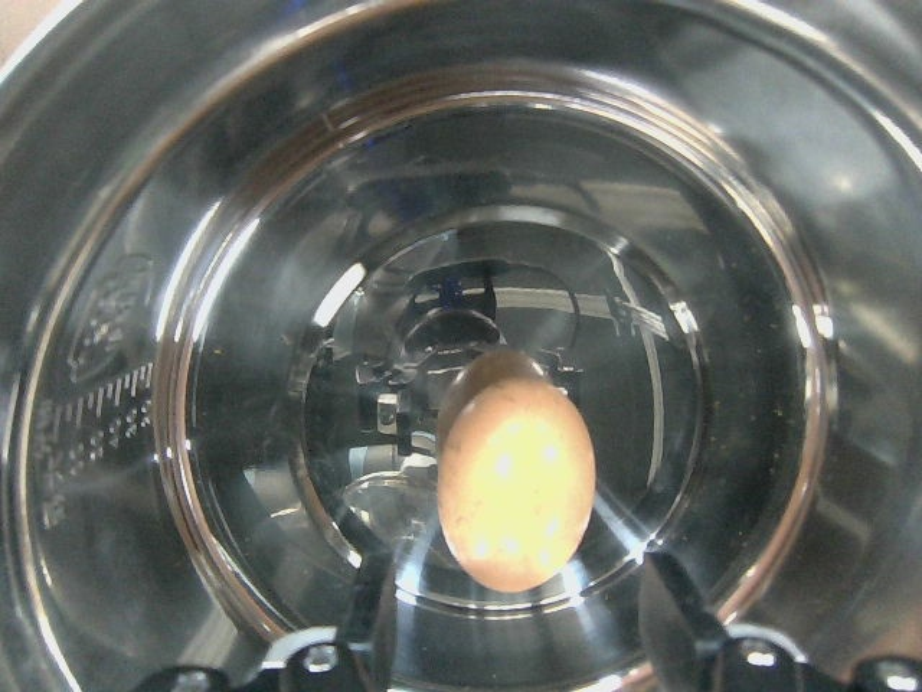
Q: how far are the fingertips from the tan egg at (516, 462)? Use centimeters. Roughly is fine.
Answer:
About 3 cm.
